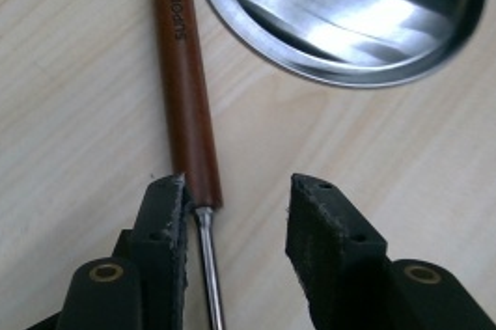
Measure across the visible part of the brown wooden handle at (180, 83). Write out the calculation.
Physical size ≈ 1.6 cm
Edges: (165, 86), (204, 80)
Size in pixels = √((204 − 165)² + (86 − 80)²) = 39 px
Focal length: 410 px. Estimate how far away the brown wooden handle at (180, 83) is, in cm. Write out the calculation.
Depth = focal length × physical size ÷ size in pixels = 410 × 1.6 ÷ 39 = 16.8 cm
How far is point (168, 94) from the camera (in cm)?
16.4
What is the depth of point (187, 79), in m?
0.16
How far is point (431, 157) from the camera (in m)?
0.17
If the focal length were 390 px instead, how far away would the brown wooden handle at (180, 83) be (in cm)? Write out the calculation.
Depth = focal length × physical size ÷ size in pixels = 390 × 1.6 ÷ 39 = 16.0 cm
